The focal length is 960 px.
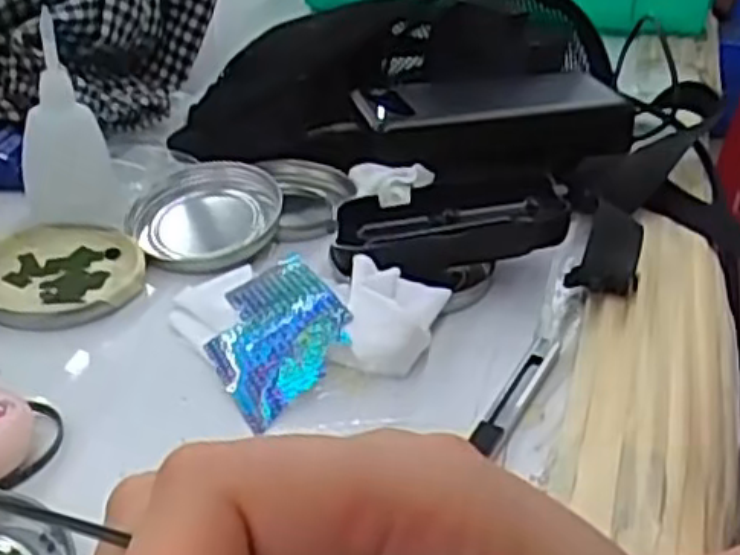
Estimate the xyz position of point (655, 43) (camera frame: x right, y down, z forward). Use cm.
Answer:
(21.9, -18.0, 74.5)

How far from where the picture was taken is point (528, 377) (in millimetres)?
398

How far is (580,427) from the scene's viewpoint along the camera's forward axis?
1.216 ft

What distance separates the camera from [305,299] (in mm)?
407

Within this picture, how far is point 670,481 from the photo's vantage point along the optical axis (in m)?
0.345

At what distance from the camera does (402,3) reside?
0.635 m

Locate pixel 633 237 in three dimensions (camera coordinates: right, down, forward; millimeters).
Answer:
(127, -19, 465)

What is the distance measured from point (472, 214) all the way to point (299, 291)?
11.3 centimetres

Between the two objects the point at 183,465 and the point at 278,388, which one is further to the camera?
the point at 278,388

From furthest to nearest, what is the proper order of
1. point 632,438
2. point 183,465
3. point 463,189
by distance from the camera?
1. point 463,189
2. point 632,438
3. point 183,465

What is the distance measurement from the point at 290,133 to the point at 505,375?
24.2 cm

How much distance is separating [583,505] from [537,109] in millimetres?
261

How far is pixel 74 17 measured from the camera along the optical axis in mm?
551

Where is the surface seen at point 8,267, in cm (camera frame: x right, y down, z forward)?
(-17.4, -0.5, 45.6)

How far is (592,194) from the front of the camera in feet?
1.625

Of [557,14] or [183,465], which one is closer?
[183,465]

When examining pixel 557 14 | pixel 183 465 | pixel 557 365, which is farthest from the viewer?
pixel 557 14

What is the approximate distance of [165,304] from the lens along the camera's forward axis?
1.409 feet

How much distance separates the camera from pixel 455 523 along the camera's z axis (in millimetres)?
144

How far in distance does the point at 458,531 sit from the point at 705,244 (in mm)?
400

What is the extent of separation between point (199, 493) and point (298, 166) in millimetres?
427
